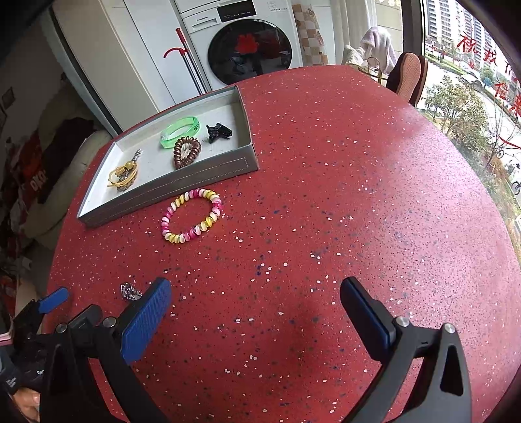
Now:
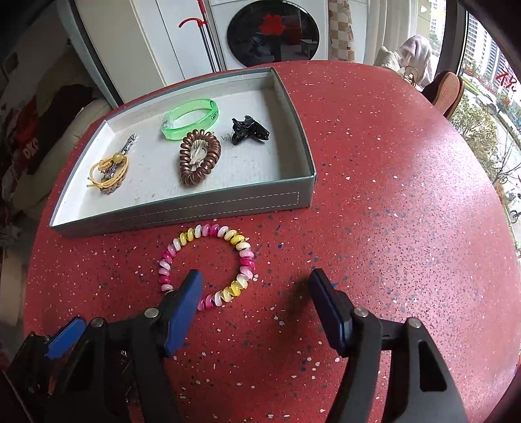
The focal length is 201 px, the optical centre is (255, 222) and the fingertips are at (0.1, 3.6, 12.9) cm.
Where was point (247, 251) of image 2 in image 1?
[216, 199]
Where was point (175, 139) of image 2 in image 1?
[170, 146]
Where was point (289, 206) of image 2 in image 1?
[243, 169]
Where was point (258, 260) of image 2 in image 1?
[224, 205]
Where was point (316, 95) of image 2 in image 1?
[272, 100]
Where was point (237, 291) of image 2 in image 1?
[210, 223]
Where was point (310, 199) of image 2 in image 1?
[256, 163]
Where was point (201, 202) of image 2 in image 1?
[186, 174]
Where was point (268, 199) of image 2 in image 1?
[227, 166]
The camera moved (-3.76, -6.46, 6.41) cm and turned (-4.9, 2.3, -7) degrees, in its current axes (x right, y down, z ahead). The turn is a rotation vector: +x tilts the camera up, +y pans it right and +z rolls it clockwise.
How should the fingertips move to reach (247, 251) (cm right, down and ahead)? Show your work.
Match in image 1: (216, 199)
Lens distortion: small
Corrected for the turn = (216, 199) rotated by (4.9, -2.3, 7) degrees = (211, 176)
Disparity in y = 176 - 251 = -75 px
Pixels from centre = 176 - 222 = -46 px
Depth = (focal length · move down - pixels from centre · move ahead) / disparity = (201 · (-6.46) - (-46) · 6.41) / (-75) = (-1298.46 - (-294.86)) / (-75) = -1003.6 / (-75) = 13.4 cm
Right of the camera = (x - centre x) · depth / focal length = (247 - 255) · 13.4 / 201 = -0.5 cm
Down from the camera = (y - centre y) · depth / focal length = (251 - 222) · 13.4 / 201 = 1.9 cm
From the fingertips = (right, down, depth) - fingertips = (-0.5, 1.9, 13.4) - (0.1, 3.6, 12.9) = (-0.6, -1.7, 0.5) cm
Between the fingers? maybe
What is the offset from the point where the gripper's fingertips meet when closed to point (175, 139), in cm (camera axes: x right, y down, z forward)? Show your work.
Match in image 1: (170, 146)
Lens distortion: too large to triangulate
Depth ≈ 20.3 cm
Right of the camera ≈ -9.1 cm
Down from the camera ≈ -9.5 cm
From the fingertips = (right, down, depth) - fingertips = (-9.1, -9.5, 20.3) - (0.1, 3.6, 12.9) = (-9.2, -13.1, 7.4) cm
Between the fingers? no
